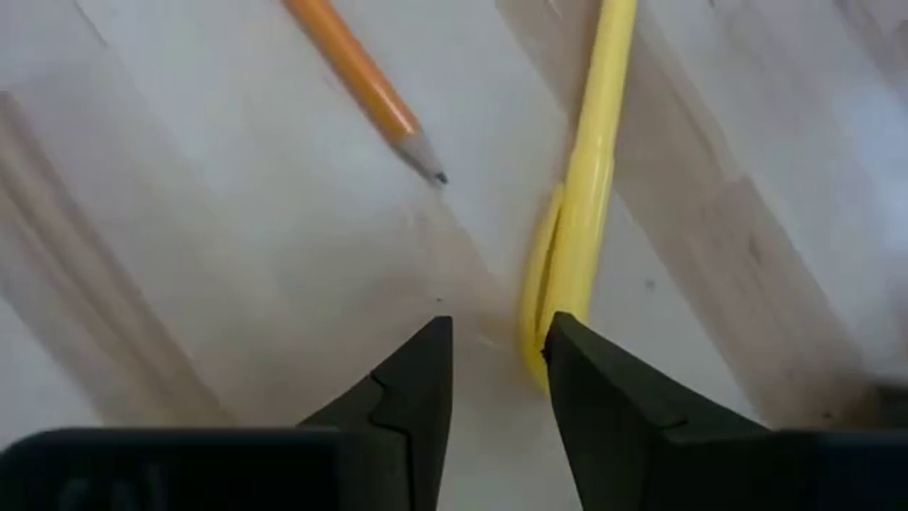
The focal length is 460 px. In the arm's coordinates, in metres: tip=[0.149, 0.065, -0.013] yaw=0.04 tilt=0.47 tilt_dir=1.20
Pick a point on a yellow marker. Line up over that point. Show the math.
Yellow marker: pixel (569, 236)
Spot straight below the gripper: (496, 334)
Gap right in the image ≈ 0.018 m
Gap up in the image ≈ 0.024 m
Image right, in the arm's axes = (cos(yaw), sin(yaw)) = (cos(0.04), sin(0.04)) = (0.999, 0.040)
Image up, in the arm's axes = (-sin(yaw), cos(yaw)) = (-0.040, 0.999)
Move = gap right * image right + gap up * image up = 0.018 * (0.999, 0.040) + 0.024 * (-0.040, 0.999) = (0.017, 0.025) m
Goal = tip + move = (0.149, 0.065) + (0.017, 0.025) = (0.166, 0.090) m
Distance to move = sqrt(0.017^2 + 0.025^2) = 0.030 m
Lined up to begin with (within 0.02 m)? 0.030 >= 0.02, so no
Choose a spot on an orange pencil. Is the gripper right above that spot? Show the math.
Orange pencil: pixel (358, 70)
Spot straight below the gripper: (496, 334)
Gap right in the image ≈ -0.034 m
Gap up in the image ≈ 0.062 m
Image right, in the arm's axes = (cos(yaw), sin(yaw)) = (cos(0.04), sin(0.04)) = (0.999, 0.040)
Image up, in the arm's axes = (-sin(yaw), cos(yaw)) = (-0.040, 0.999)
Move = gap right * image right + gap up * image up = -0.034 * (0.999, 0.040) + 0.062 * (-0.040, 0.999) = (-0.036, 0.061) m
Goal = tip + move = (0.149, 0.065) + (-0.036, 0.061) = (0.113, 0.126) m
Distance to move = sqrt((-0.036)^2 + 0.061^2) = 0.071 m
Lined up (within 0.02 m)? 0.071 >= 0.02, so no
